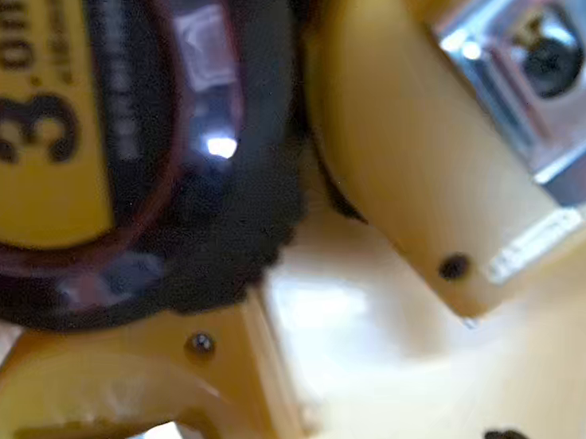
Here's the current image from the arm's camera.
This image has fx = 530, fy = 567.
The distance from the camera to the point at (x=446, y=435) is 13.0 cm.
Of the point at (x=468, y=192) and the point at (x=320, y=259), the more remote from the camera is the point at (x=320, y=259).
Along the camera's viewing axis, the point at (x=454, y=241) is 8.3 cm out.
Comparing how far the point at (x=185, y=421) and the point at (x=471, y=5) are from the camera, the nearer is the point at (x=471, y=5).
